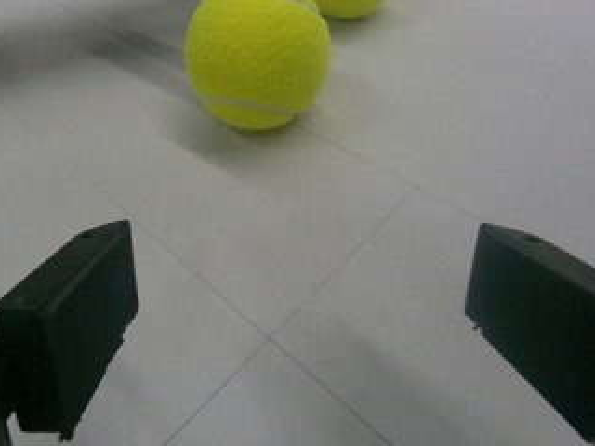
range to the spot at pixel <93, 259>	7.4 centimeters
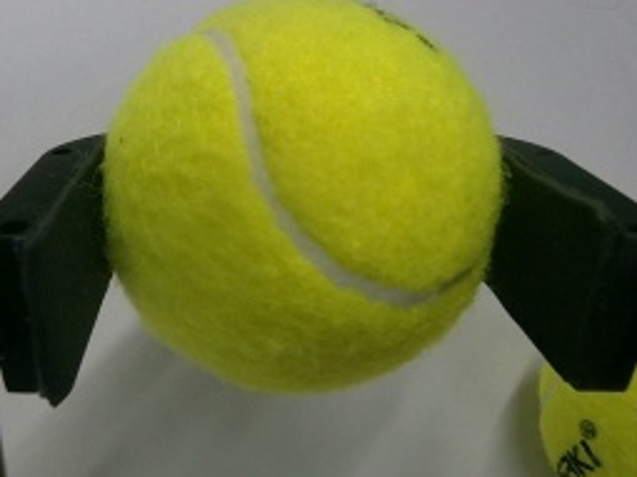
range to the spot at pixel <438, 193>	7.9 centimeters
